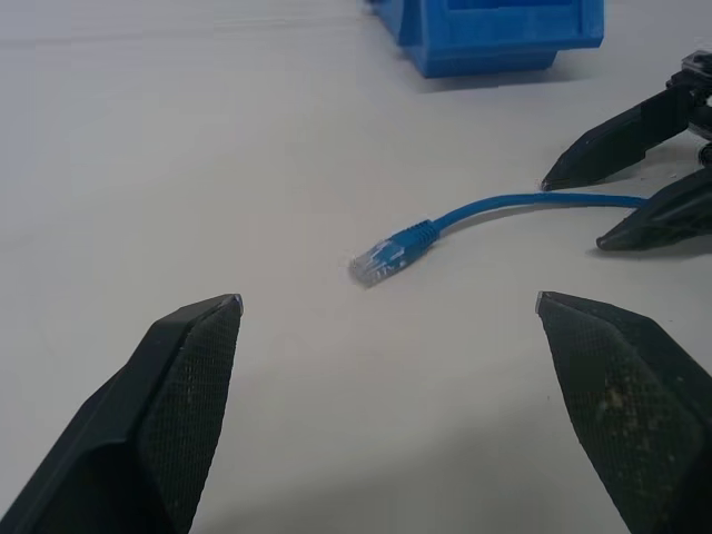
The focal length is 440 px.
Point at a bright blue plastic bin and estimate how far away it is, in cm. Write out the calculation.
Location: (451, 38)
Endpoints: (395, 38), (602, 38)
Span in pixels = 602 - 395 = 207 px
True span ≈ 12.5 cm
Depth = focal length * true span / span in pixels = 440 * 12.5 / 207 = 26.6 cm
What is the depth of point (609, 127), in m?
0.215
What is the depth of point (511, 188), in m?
0.217
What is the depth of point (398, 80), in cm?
27.3
